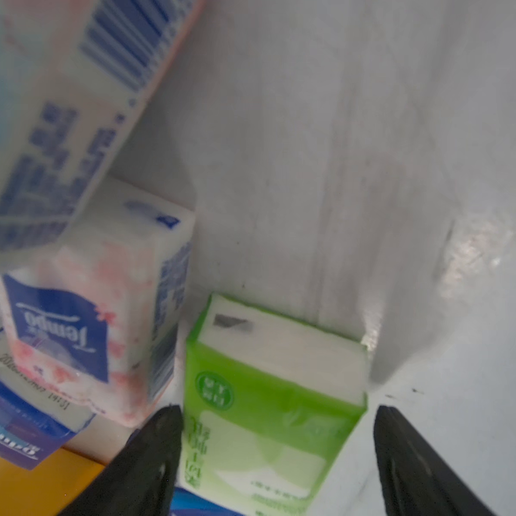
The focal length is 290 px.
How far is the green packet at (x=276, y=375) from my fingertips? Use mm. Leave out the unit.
29
